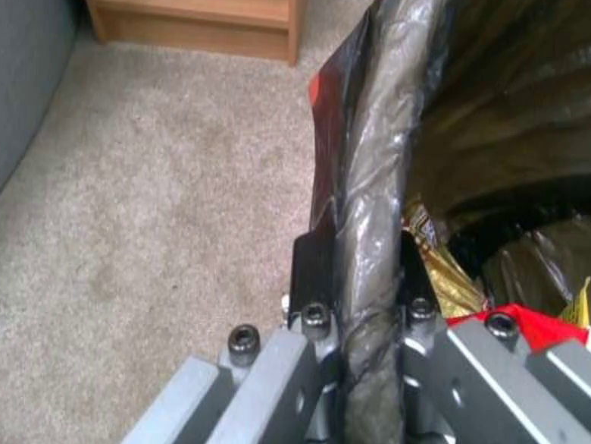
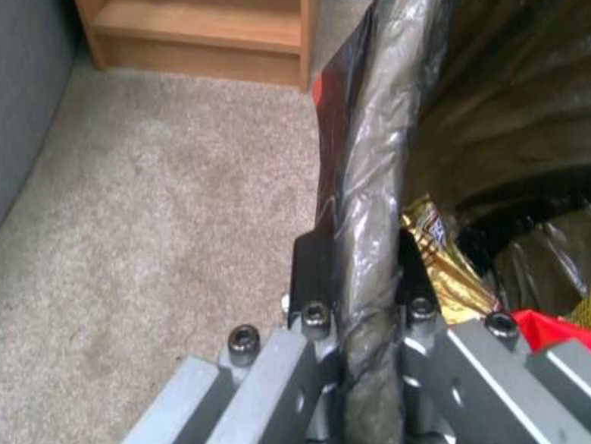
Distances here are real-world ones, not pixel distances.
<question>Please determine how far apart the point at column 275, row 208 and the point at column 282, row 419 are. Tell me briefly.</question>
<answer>Around 18.0 inches.</answer>
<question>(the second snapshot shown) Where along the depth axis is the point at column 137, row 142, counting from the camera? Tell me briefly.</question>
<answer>Depth: 23.4 inches.</answer>
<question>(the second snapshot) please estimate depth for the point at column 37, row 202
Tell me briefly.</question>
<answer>Somewhere near 20.9 inches.</answer>
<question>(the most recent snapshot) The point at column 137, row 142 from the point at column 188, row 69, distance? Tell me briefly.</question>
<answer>Roughly 6.0 inches in a straight line.</answer>
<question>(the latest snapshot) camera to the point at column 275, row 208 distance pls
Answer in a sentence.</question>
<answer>It's roughly 21.0 inches from the lens.</answer>
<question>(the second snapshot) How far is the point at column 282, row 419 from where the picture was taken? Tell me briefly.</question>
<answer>Roughly 3.1 inches.</answer>
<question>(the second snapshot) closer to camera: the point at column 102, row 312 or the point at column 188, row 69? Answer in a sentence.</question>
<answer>That would be the point at column 102, row 312.</answer>
